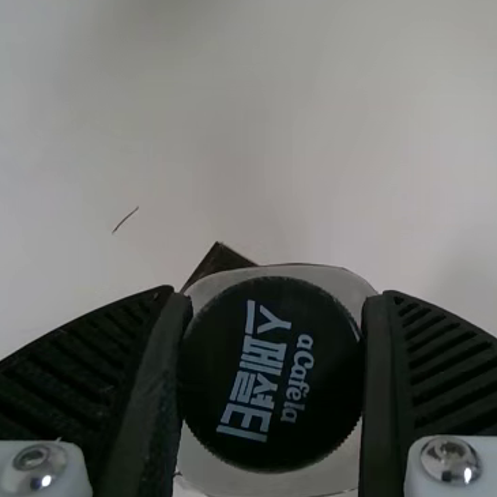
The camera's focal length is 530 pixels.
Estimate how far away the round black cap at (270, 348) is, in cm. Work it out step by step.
Physical size ≈ 3.9 cm
Endpoints: (270, 277), (270, 471)
Size in pixels = 471 - 277 = 194 px
Distance = focal length · physical size / size in pixels = 530 · 3.9 / 194 = 10.7 cm
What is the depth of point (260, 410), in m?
0.105
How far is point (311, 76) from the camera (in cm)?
37.6
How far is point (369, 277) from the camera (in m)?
0.341
